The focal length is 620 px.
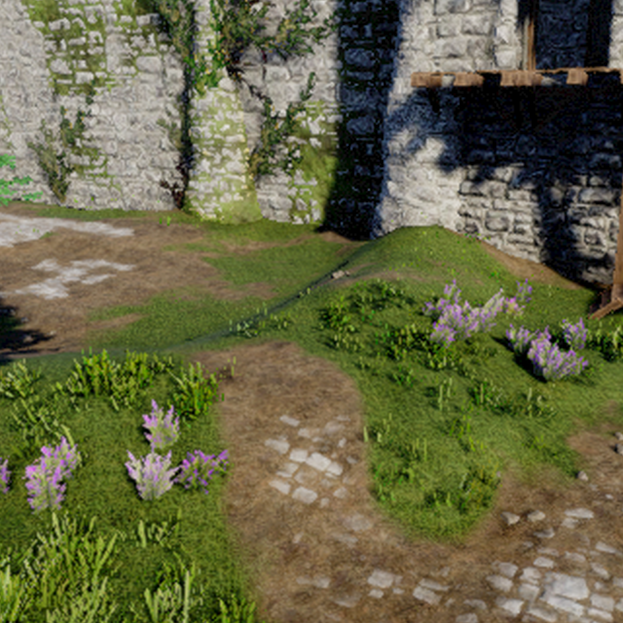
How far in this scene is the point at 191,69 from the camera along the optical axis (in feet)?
86.7

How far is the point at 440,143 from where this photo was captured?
1964 centimetres

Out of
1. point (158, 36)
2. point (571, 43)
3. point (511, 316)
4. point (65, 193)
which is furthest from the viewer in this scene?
point (65, 193)

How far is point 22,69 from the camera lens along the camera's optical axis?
3152cm

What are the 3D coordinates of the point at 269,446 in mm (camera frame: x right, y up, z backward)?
(-555, -2019, -9589)

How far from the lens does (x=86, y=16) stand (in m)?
28.8

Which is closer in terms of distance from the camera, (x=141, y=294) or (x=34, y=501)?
(x=34, y=501)

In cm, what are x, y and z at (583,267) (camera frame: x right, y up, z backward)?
(837, 135, -1805)

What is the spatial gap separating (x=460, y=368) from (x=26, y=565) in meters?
7.80

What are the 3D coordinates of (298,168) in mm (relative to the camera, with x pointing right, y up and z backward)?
(-354, 5947, -25979)

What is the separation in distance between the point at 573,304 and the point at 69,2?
25.5m

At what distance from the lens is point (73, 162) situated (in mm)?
31811

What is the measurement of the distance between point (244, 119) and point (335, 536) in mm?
21625

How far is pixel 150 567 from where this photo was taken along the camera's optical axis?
7.71m

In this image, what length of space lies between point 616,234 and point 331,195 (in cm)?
1185

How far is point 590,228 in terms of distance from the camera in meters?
17.8

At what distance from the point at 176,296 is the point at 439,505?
12.6 metres

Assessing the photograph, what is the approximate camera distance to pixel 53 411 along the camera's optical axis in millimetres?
10430

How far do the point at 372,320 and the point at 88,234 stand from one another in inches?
599

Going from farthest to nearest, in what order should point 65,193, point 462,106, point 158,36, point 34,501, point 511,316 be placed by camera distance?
point 65,193 → point 158,36 → point 462,106 → point 511,316 → point 34,501

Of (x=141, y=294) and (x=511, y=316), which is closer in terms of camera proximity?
(x=511, y=316)

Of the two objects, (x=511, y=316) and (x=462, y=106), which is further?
(x=462, y=106)

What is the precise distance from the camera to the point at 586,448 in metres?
10.1
